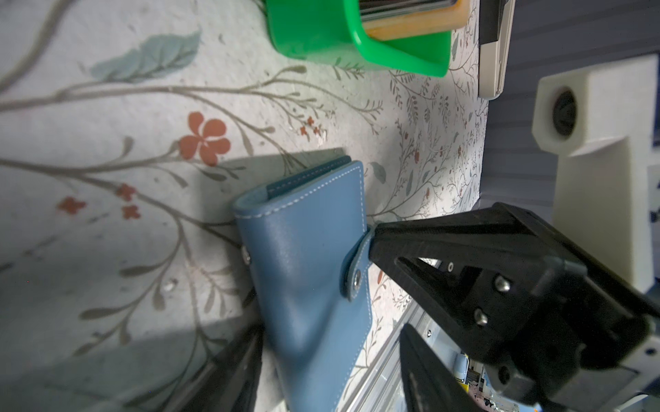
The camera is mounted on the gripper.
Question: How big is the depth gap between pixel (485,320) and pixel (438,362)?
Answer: 4.6 cm

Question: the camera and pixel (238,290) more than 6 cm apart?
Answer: yes

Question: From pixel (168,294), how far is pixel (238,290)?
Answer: 2.3 cm

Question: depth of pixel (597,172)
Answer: 10.2 cm

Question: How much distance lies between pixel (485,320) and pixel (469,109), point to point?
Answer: 35.0 cm

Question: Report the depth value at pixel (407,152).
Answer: 19.8 cm

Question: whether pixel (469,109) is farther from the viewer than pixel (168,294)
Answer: yes

